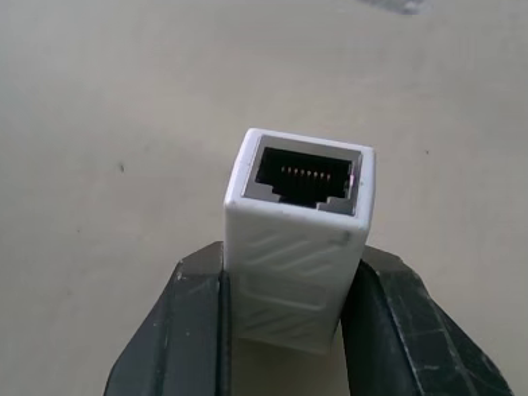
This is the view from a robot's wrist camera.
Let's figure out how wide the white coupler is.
about 2.0 cm
